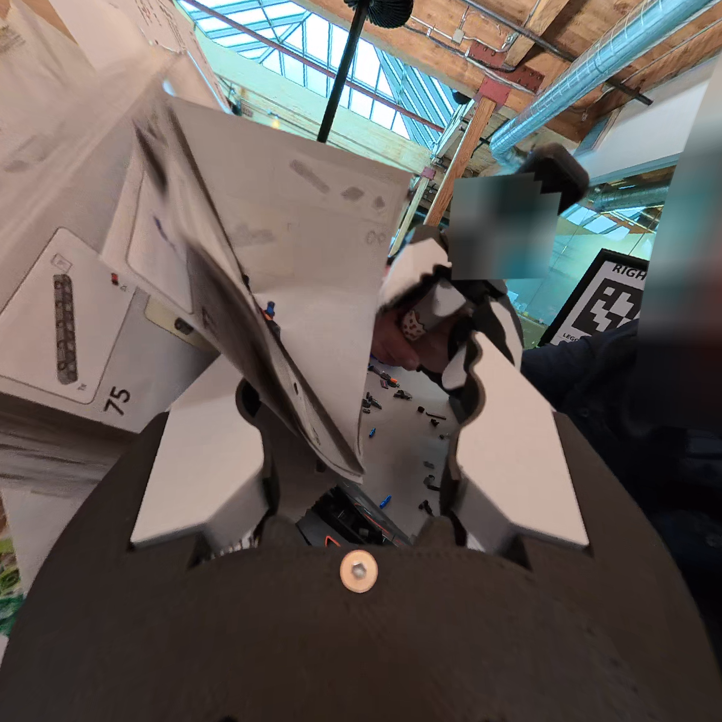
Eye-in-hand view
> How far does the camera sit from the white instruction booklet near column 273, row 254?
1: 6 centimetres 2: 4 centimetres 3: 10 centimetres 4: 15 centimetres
3
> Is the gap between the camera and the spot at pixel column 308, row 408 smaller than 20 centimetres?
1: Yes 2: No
1
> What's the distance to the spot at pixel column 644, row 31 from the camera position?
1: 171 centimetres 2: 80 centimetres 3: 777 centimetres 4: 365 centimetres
1
